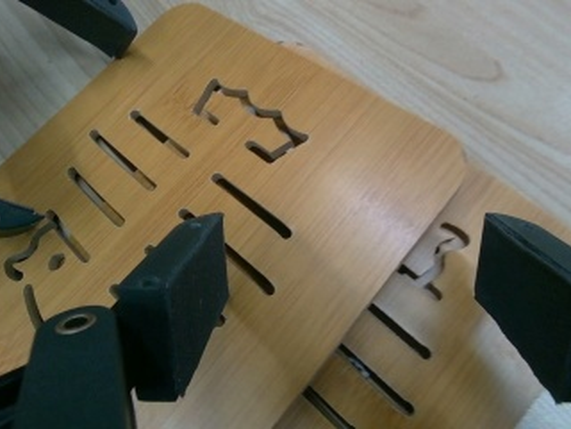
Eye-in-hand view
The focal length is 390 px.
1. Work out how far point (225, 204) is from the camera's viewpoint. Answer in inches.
5.2
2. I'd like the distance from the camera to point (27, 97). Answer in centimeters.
17.1
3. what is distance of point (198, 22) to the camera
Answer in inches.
6.2
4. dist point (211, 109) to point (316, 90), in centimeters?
3.9
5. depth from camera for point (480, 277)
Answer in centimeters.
9.0
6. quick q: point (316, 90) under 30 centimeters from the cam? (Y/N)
Y.
